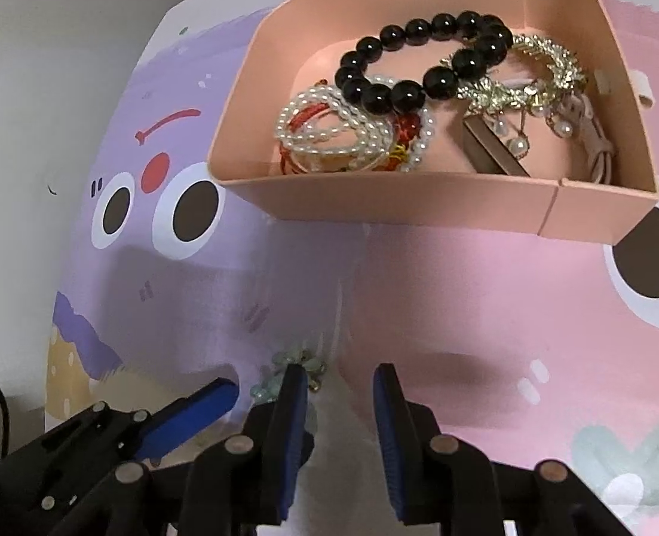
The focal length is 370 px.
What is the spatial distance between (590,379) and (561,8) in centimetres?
17.6

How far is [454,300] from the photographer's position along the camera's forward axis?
0.461 ft

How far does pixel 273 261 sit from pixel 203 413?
81 millimetres

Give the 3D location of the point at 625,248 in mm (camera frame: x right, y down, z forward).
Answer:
(121, -9, 114)

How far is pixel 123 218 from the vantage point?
249 mm

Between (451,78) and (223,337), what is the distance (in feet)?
0.53

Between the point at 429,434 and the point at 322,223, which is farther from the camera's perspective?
the point at 322,223

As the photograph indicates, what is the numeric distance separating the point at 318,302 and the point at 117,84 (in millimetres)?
913

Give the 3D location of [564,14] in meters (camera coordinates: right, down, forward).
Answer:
(0.117, -0.130, 0.122)

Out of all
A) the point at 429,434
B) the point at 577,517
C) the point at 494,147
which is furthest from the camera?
the point at 494,147

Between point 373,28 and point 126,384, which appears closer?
point 373,28

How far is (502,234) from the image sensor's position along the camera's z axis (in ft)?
0.45

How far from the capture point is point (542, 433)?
113mm

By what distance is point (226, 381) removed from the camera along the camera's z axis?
0.16 metres

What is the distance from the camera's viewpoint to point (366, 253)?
0.16m

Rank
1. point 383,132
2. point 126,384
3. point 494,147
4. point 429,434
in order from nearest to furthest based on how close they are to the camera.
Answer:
1. point 429,434
2. point 494,147
3. point 383,132
4. point 126,384

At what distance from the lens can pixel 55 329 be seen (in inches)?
10.57

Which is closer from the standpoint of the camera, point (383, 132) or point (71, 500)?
point (71, 500)

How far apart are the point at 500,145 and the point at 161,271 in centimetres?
20.0

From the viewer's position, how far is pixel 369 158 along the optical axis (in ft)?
0.53

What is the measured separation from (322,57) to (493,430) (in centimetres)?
22.0

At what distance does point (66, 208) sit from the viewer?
654 millimetres

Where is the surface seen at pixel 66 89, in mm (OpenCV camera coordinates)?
(-604, -412, 601)
